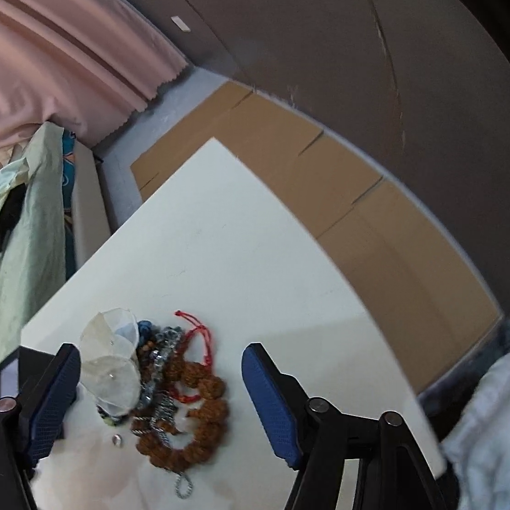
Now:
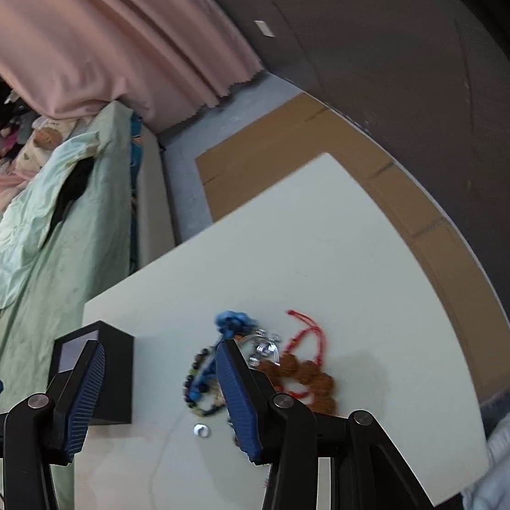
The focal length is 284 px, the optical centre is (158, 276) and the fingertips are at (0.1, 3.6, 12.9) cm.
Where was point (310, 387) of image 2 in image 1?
[199, 390]
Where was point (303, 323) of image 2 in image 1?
[190, 323]
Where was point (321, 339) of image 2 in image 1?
[208, 339]
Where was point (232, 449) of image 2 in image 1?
[140, 456]
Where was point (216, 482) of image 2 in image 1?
[136, 489]
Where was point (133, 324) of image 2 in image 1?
[56, 343]
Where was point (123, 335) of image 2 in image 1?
[44, 356]
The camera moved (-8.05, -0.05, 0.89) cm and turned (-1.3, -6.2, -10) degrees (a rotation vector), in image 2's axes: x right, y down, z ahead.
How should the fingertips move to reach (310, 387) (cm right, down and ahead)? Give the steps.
Match in image 1: (199, 390)
Lens distortion: too large to triangulate
Depth by eye: about 18.2 cm
Right of the camera: about 11.6 cm
Down from the camera: about 8.5 cm
Offset = (right, down, depth) - fingertips = (11.6, 8.5, 18.2) - (0.1, 3.6, 12.9) = (11.5, 4.9, 5.3) cm
Between the fingers? no
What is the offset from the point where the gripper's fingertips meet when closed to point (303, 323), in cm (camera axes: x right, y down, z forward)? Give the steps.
Match in image 1: (190, 323)
Lens distortion: too large to triangulate
Depth by eye: about 21.8 cm
Right of the camera: about 12.4 cm
Down from the camera: about 4.0 cm
Offset = (right, down, depth) - fingertips = (12.4, 4.0, 21.8) - (0.1, 3.6, 12.9) = (12.3, 0.4, 8.9) cm
Between the fingers? no
